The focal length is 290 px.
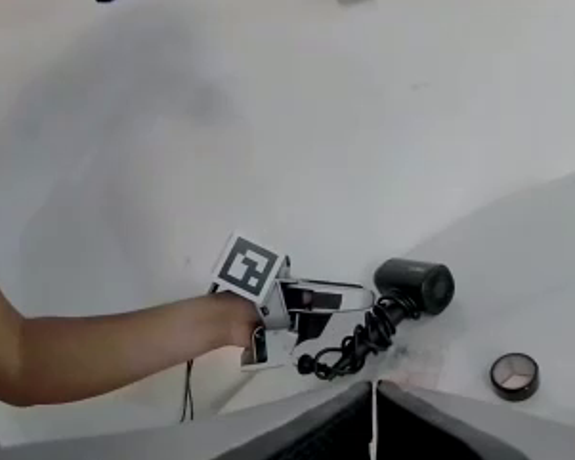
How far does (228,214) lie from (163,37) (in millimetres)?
325

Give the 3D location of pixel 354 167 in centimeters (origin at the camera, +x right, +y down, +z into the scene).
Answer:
(12.4, -12.2, 53.7)

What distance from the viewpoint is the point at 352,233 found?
1.812ft

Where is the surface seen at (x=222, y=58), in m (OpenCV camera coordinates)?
(-0.124, -0.292, 0.476)

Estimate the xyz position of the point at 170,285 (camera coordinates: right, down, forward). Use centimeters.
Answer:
(-20.1, 9.2, 50.1)

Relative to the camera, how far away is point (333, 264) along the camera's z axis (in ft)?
1.81

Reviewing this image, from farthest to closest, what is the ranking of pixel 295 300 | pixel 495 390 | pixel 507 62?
pixel 507 62
pixel 295 300
pixel 495 390

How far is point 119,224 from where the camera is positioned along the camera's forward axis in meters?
0.48

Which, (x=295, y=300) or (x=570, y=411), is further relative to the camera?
(x=295, y=300)

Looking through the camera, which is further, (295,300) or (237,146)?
(237,146)

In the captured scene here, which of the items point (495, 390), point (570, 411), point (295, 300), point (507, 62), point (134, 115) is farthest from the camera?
point (507, 62)

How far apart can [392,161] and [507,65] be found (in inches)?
19.22

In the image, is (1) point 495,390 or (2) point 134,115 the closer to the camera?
(1) point 495,390

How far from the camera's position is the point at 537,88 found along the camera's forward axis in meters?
0.60

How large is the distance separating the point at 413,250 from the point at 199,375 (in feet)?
1.63

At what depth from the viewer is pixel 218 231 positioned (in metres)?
0.51

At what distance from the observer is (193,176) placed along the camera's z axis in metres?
0.49

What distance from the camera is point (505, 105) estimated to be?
23.14 inches

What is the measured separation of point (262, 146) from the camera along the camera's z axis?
504 millimetres

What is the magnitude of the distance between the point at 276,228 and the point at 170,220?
0.578 ft

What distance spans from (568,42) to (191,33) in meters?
1.21

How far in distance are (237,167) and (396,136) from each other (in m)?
0.32

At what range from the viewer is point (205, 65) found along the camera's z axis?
47.3 centimetres
